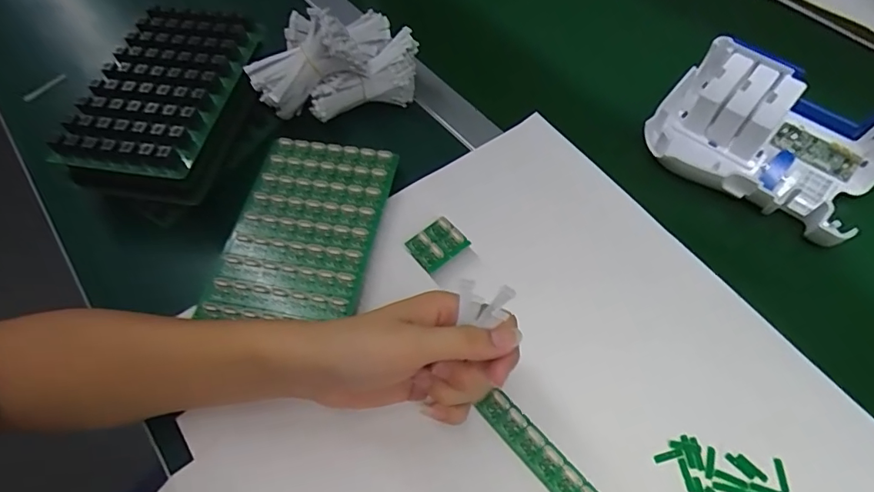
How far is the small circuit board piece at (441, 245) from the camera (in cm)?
41.0
